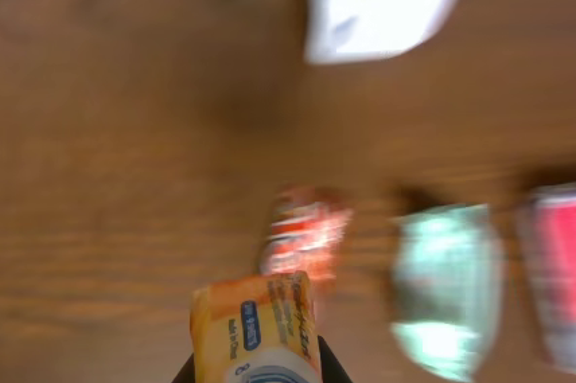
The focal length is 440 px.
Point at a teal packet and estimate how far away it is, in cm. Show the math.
Position in the image: (448, 262)
Endpoints: (445, 377), (449, 205)
Size in pixels = sqrt((449 - 445)**2 + (377 - 205)**2) = 172 px
True size ~ 11.5 cm
Distance from the camera = focal length * true size / size in pixels = 440 * 11.5 / 172 = 29.4 cm
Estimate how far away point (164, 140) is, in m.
0.33
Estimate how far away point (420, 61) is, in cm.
34.8
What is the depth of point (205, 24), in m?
0.34
